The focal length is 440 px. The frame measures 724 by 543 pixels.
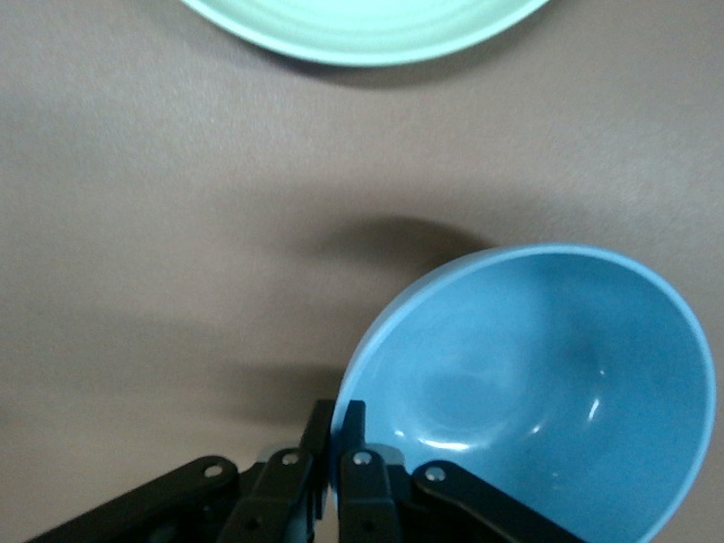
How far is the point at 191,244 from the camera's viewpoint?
0.601ft

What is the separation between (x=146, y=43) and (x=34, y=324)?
127mm

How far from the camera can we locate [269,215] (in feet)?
0.596

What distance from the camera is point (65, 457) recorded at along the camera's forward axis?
20.5cm

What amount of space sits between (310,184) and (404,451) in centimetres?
12.1

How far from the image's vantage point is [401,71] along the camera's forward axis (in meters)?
0.170

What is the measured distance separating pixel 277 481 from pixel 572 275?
4.90 inches

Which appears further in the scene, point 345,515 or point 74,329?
point 74,329

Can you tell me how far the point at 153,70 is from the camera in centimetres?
16.6

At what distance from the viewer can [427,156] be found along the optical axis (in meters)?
0.179

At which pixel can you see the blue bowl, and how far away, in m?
(543, 385), 0.193 m

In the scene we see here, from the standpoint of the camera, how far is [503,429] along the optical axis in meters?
0.197

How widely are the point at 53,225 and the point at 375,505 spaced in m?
0.171

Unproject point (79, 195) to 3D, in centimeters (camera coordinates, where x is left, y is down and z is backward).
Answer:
(11.6, -3.3, -17.6)

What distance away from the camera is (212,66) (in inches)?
6.56

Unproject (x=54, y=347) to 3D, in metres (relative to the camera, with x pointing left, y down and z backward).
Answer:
(0.137, 0.032, -0.192)

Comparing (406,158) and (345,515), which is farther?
(406,158)

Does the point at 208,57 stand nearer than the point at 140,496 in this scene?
No
